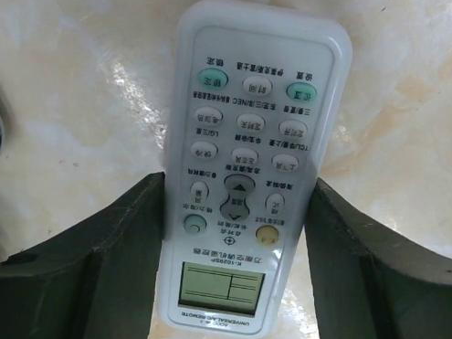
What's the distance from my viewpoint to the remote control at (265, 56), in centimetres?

10.9 centimetres

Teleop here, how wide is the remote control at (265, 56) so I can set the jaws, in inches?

1.9 inches

